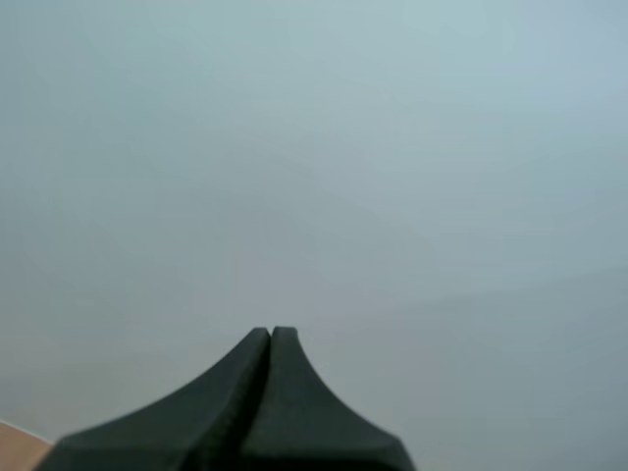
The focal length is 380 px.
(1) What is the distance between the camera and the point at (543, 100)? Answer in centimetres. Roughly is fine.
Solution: I'd estimate 25cm.
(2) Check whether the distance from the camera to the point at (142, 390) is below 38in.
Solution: yes
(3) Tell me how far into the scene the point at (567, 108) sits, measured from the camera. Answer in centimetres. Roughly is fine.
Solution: Around 25cm.
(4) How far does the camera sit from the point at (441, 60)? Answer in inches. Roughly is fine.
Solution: Its depth is about 10in.
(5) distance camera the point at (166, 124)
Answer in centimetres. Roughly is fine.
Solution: 30cm or so.
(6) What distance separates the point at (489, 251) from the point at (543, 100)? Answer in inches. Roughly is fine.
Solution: It's about 4in.
